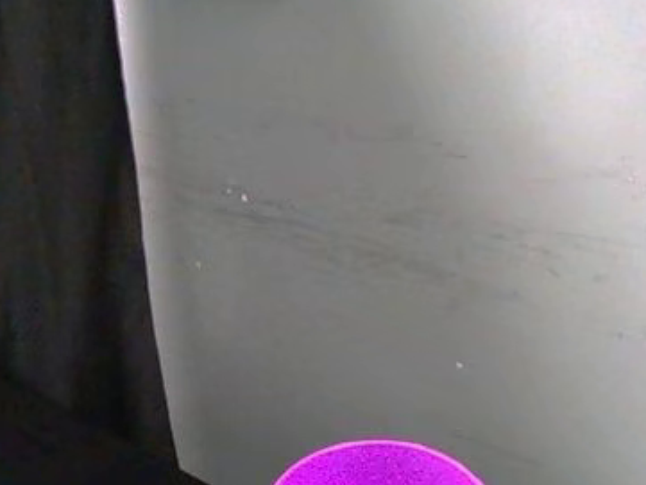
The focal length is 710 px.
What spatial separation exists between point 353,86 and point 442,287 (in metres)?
0.245

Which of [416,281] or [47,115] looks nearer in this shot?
[416,281]

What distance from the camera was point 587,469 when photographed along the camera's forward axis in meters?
0.734

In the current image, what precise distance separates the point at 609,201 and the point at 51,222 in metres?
0.683

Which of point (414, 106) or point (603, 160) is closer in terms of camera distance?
point (603, 160)

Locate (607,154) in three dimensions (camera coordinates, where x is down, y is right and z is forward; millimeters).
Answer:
(-81, 264, 655)

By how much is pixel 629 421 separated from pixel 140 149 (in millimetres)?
726

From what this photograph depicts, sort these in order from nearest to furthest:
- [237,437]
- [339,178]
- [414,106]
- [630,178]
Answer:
[630,178]
[414,106]
[339,178]
[237,437]

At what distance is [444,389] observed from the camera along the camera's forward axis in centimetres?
81.4

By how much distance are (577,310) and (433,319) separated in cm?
16.3

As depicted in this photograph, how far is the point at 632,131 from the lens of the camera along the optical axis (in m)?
0.638

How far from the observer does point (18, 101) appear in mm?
881

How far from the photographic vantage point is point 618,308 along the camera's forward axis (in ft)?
2.227

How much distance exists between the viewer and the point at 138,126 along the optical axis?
3.316 ft

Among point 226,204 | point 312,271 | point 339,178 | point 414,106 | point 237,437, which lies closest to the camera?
point 414,106

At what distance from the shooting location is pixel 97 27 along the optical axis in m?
0.872

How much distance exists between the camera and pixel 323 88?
2.686 ft

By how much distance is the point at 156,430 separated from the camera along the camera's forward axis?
101.0cm

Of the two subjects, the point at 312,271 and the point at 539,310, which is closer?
the point at 539,310

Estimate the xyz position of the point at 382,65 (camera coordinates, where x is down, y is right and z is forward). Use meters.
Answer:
(-0.191, 0.064, 0.770)

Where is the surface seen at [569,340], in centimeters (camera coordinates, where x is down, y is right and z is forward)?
(10.1, 25.2, 71.4)

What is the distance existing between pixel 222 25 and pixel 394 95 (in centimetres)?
25.7

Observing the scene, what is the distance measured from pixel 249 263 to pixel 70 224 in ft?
0.794
